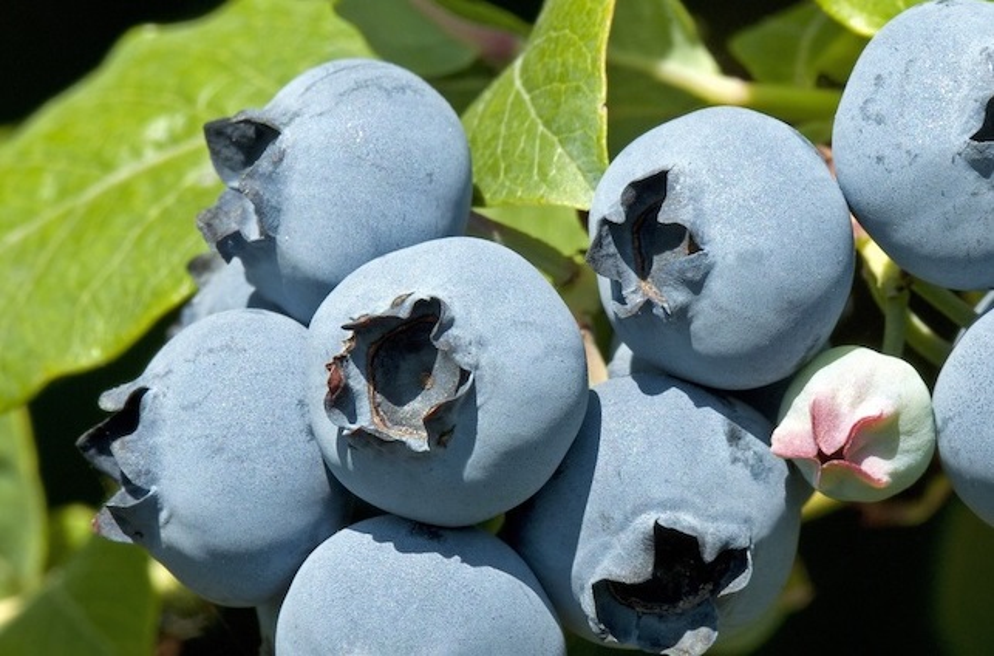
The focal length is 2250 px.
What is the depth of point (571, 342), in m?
0.12
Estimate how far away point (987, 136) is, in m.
0.11
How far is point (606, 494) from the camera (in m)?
0.12
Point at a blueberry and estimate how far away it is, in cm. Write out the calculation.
Location: (220, 458)
Edge pixels: (207, 316), (229, 604)
Size in the image = sqrt((229 - 207)**2 + (604 - 316)**2) = 289 px
True size ~ 1.5 cm
Distance from the camera = focal length * true size / size in the image = 2250 * 1.5 / 289 = 11.7 cm
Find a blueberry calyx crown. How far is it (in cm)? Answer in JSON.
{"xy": [398, 378], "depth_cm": 11.3}
